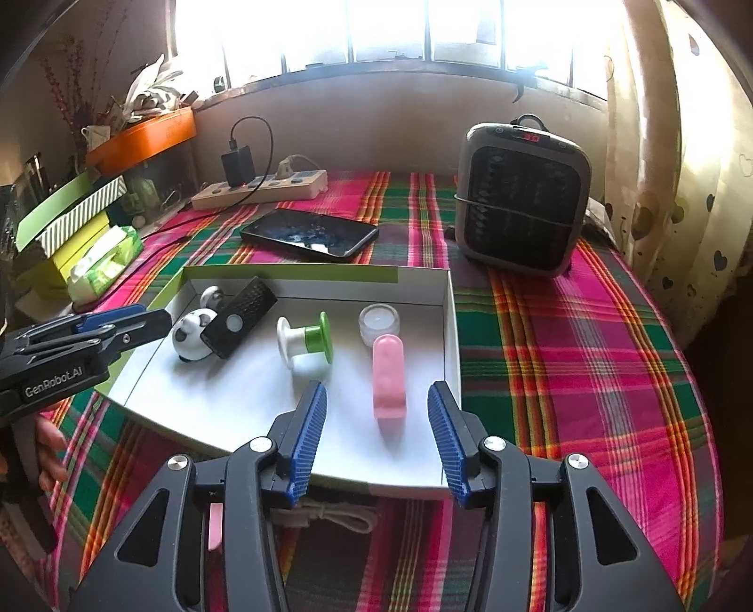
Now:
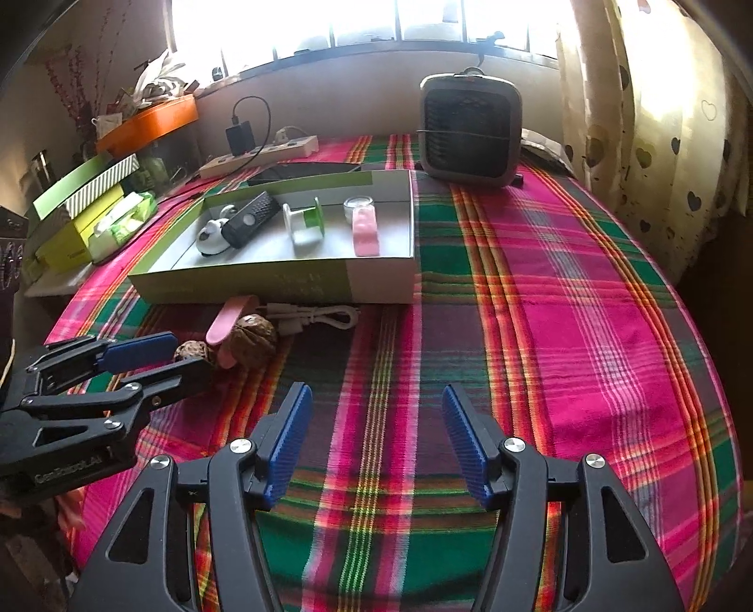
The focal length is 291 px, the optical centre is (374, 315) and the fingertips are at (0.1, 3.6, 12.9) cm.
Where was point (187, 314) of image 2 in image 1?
[166, 450]
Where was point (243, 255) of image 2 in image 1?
[228, 373]
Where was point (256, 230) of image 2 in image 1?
[245, 335]
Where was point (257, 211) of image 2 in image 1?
[245, 309]
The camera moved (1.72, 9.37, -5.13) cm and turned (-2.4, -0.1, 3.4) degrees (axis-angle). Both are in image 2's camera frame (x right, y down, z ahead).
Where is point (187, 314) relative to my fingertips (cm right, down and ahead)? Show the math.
Match in image 1: (166, 450)
Lens distortion: too large to triangulate
Estimated depth ≈ 19.6 cm
Right of the camera ≈ -14.9 cm
Down from the camera ≈ -0.1 cm
From the fingertips = (right, down, depth) - fingertips = (-14.9, -0.1, 19.6) - (0.1, 3.6, 12.9) = (-15.0, -3.7, 6.7) cm
If I closed now, would that point be between the fingertips? no
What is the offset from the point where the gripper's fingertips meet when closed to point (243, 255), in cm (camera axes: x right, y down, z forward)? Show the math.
Match in image 1: (228, 373)
Lens distortion: too large to triangulate
Estimated depth ≈ 23.8 cm
Right of the camera ≈ -11.8 cm
Down from the camera ≈ -5.4 cm
From the fingertips = (right, down, depth) - fingertips = (-11.8, -5.4, 23.8) - (0.1, 3.6, 12.9) = (-11.9, -9.0, 10.9) cm
If I closed now, would that point be between the fingertips? no
